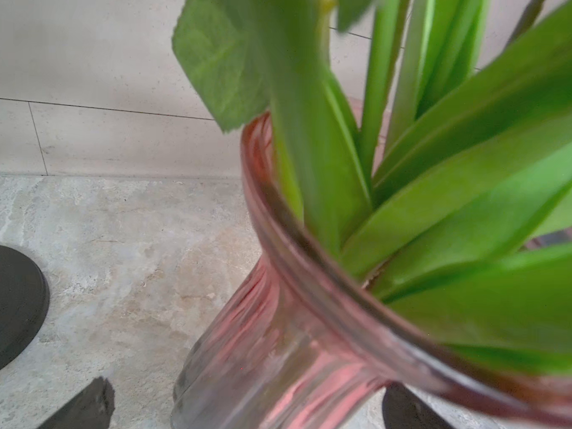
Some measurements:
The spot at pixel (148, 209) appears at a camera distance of 31.4 cm.
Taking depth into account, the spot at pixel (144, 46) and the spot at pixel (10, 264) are 23.2 cm apart.
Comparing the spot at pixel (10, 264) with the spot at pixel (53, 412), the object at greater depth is the spot at pixel (10, 264).
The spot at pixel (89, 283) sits 23.4 cm from the camera.
